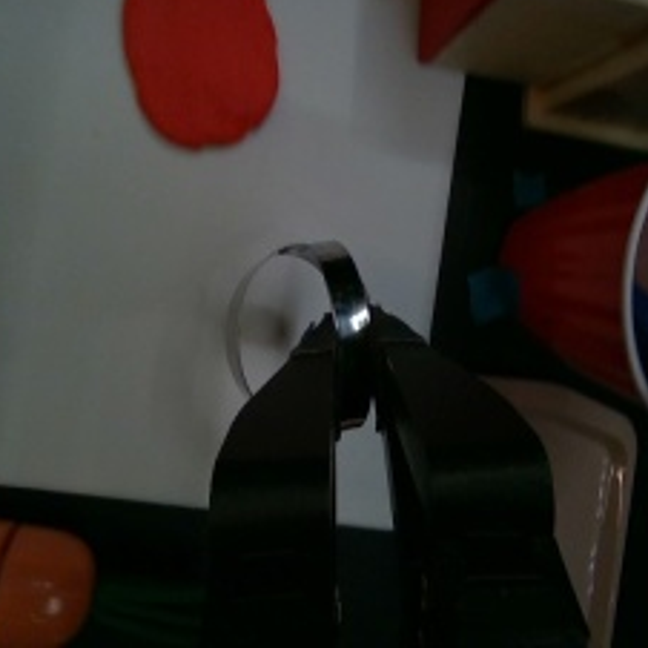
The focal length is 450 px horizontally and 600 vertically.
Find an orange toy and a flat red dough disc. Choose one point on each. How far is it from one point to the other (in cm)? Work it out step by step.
Orange toy: pixel (21, 580), depth ≈ 19.2 cm
Flat red dough disc: pixel (202, 44), depth ≈ 21.7 cm
Offset across the image ≈ 19.6 cm
Depth offset = 21.7 - 19.2 = 2.5 cm
Distance = √(offset across the image² + depth offset²) = √(19.6² + 2.5²) = 19.8 cm
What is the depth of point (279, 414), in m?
0.086
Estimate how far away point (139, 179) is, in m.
0.217
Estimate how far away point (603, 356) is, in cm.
20.5
